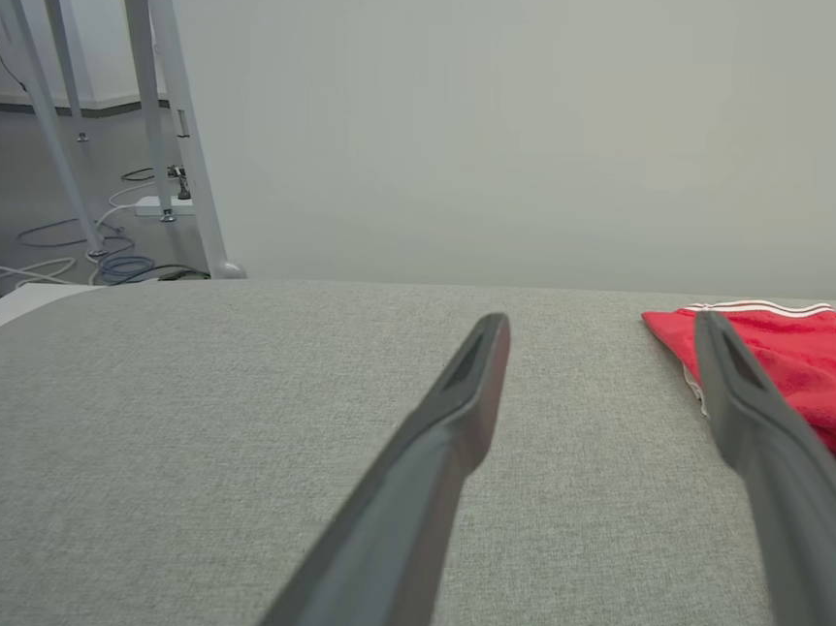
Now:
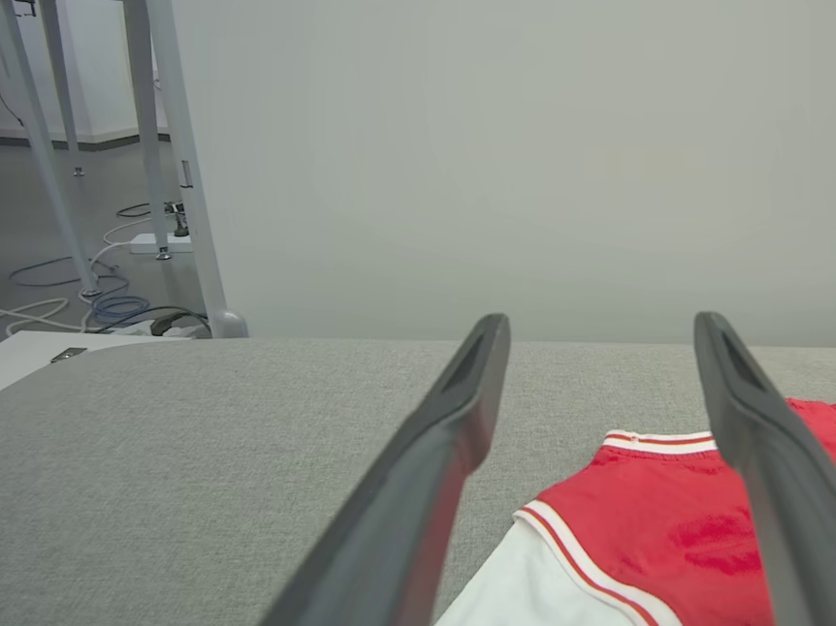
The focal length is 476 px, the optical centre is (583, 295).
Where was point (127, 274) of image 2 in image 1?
[133, 235]
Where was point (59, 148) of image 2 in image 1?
[63, 114]
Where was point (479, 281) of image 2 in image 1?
[474, 234]
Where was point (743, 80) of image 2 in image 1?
[740, 27]
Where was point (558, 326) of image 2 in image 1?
[553, 280]
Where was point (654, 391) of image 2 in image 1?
[638, 329]
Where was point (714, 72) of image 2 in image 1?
[710, 18]
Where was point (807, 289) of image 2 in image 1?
[802, 245]
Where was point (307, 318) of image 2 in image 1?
[306, 270]
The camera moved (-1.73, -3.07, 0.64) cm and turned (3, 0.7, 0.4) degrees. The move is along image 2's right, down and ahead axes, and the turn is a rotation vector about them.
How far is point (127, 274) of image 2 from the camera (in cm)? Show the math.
In image 1: (133, 235)
Lens distortion: too large to triangulate
Depth by eye ≈ 121.6 cm
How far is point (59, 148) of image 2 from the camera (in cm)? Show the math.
In image 1: (63, 114)
Lens distortion: too large to triangulate
Depth by eye ≈ 217.3 cm
